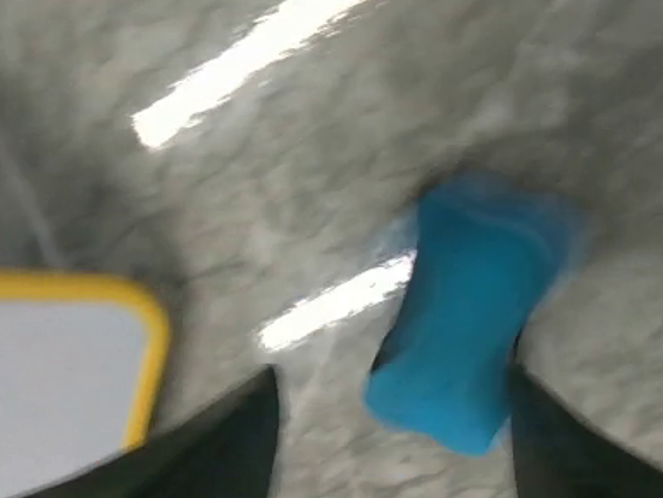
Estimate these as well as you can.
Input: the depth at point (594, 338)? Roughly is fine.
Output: roughly 7 inches
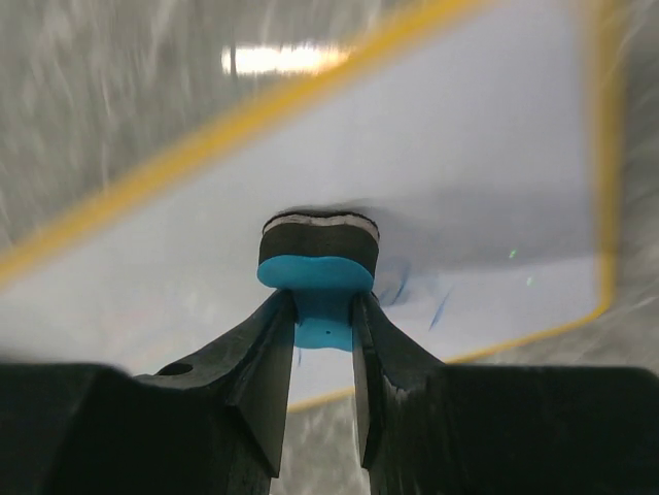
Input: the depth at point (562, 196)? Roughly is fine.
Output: roughly 8 inches
